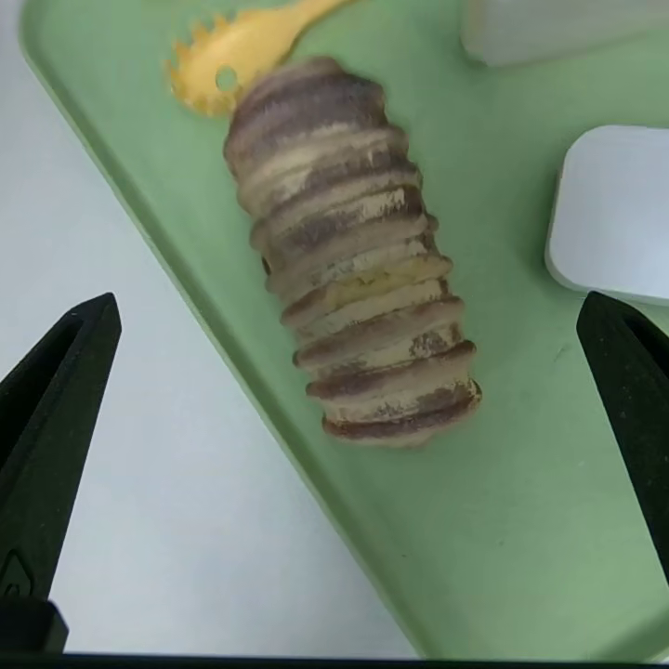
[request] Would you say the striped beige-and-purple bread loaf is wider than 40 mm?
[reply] yep
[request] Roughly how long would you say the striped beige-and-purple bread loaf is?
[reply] 155 mm
